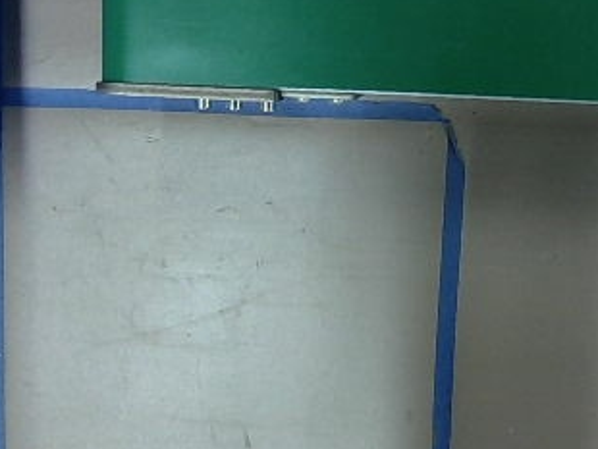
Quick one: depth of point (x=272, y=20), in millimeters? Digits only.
393

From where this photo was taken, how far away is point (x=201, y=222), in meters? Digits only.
0.486

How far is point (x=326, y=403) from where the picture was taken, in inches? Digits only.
19.5

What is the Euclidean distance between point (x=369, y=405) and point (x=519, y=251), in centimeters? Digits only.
11.8

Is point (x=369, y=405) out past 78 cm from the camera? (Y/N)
N

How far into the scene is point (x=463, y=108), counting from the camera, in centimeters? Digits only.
46.1

